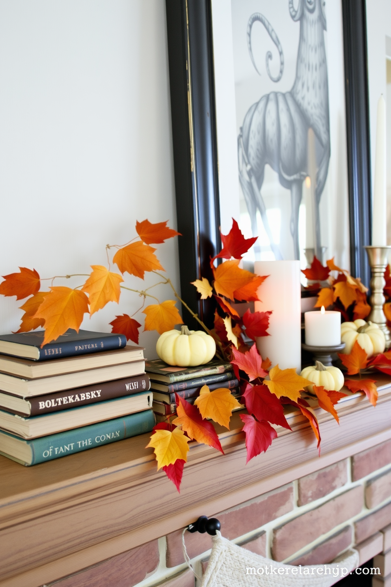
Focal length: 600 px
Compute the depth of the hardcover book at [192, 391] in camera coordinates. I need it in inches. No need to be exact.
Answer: approximately 35 inches
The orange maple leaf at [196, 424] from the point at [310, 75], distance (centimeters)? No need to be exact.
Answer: approximately 88 centimeters
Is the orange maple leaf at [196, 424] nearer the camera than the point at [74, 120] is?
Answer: yes
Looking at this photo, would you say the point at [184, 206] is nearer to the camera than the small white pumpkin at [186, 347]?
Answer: no
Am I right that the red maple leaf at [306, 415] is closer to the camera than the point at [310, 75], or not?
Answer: yes
